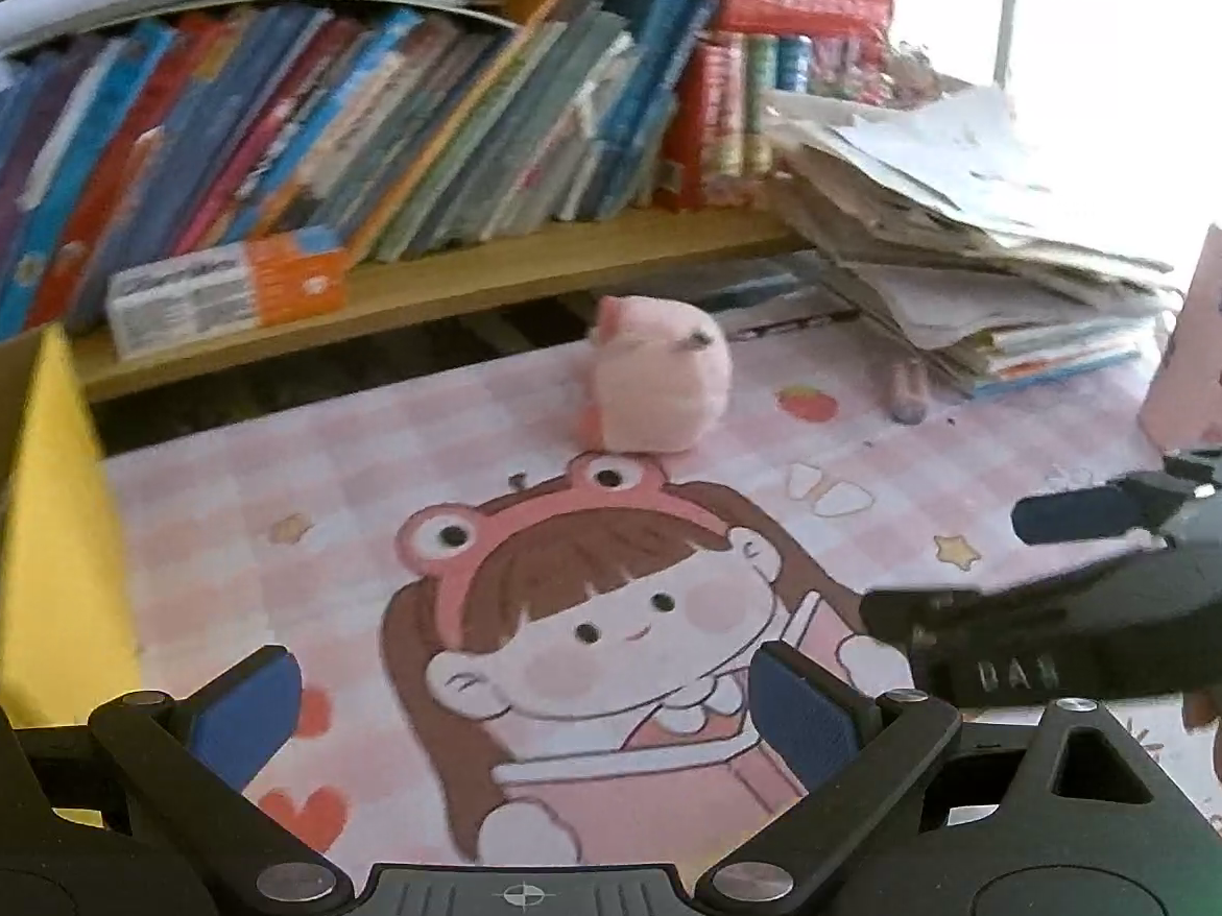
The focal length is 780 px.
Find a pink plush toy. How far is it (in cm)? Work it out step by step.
Pixel: (660, 371)
Endpoints: (653, 456), (664, 298)
Size in pixels = √((664 - 653)² + (456 - 298)²) = 158 px
True size ≈ 8.3 cm
Depth = focal length · true size / size in pixels = 780 · 8.3 / 158 = 41.0 cm
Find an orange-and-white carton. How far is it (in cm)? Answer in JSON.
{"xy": [228, 288], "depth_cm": 42.8}
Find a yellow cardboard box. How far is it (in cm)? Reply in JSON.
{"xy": [61, 497], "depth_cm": 24.7}
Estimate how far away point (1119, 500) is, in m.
0.203
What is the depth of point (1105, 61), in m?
0.471
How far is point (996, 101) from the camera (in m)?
0.557
